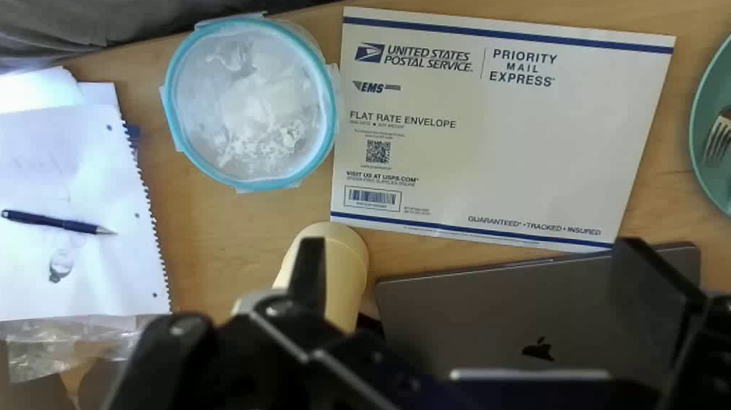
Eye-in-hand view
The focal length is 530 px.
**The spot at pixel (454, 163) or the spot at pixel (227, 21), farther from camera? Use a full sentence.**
Of the spot at pixel (454, 163) and the spot at pixel (227, 21), the one with the larger depth is the spot at pixel (454, 163).

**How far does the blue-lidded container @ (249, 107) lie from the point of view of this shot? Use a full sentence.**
Along the camera's viewing axis, the blue-lidded container @ (249, 107) is 19.0 in out.

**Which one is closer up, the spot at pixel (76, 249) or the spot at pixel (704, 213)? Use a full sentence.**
The nearer to the camera, of the spot at pixel (76, 249) and the spot at pixel (704, 213), is the spot at pixel (704, 213).

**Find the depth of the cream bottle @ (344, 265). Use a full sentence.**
In camera coordinates, the cream bottle @ (344, 265) has a depth of 20.7 in.

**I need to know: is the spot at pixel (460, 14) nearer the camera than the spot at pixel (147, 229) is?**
Yes

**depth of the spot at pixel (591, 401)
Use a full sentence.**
Measured from the camera, the spot at pixel (591, 401) is 3.6 in away.

